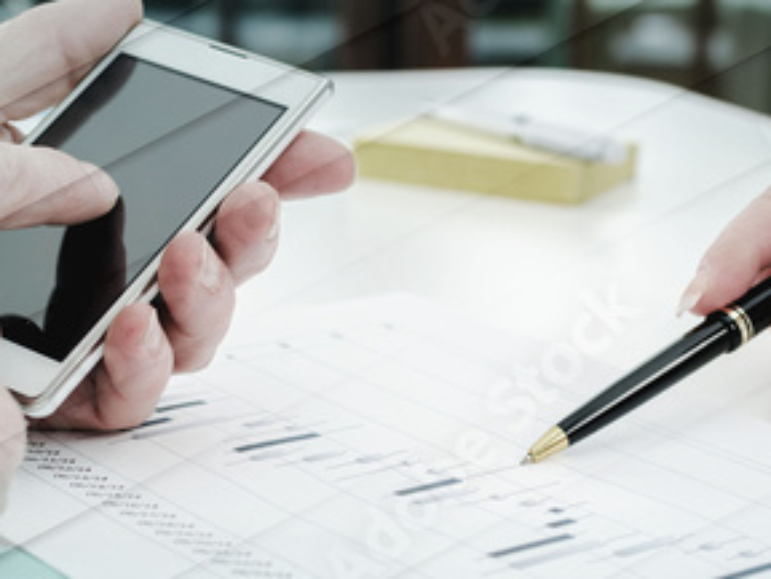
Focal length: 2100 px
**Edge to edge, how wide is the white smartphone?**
roughly 6.1 cm

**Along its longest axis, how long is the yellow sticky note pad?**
roughly 11.5 cm

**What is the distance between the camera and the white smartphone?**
roughly 64.7 cm

